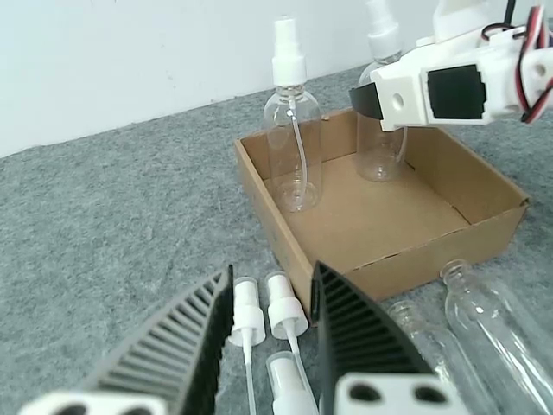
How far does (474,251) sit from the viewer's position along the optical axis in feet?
0.766

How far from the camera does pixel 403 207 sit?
0.292 meters

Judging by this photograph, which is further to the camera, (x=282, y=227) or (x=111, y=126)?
(x=111, y=126)

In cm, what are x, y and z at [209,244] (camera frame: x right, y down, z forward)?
(-4.6, 2.4, 27.4)

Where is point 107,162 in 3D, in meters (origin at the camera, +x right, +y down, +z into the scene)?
(-0.150, -0.043, 0.350)

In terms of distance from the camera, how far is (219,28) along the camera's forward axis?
0.394 m

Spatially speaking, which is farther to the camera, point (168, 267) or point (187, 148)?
point (187, 148)

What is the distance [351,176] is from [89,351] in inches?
8.75

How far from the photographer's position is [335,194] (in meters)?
0.307

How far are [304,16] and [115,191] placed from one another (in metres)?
0.264

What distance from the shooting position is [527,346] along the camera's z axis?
211 millimetres

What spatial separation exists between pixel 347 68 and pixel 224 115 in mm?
174

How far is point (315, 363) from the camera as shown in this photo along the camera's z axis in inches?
8.41

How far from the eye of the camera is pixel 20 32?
13.56 inches

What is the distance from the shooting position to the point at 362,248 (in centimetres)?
26.9

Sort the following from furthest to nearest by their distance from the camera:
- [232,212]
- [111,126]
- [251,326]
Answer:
[111,126], [232,212], [251,326]

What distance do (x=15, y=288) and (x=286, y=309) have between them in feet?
0.622

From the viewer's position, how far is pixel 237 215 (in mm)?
290

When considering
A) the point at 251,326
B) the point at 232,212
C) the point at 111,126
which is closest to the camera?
the point at 251,326

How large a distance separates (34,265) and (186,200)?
114 mm

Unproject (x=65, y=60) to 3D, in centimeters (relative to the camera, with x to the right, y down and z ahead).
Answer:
(-19.8, -14.2, 37.0)

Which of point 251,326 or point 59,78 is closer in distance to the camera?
point 251,326

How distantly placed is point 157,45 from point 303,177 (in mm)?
219
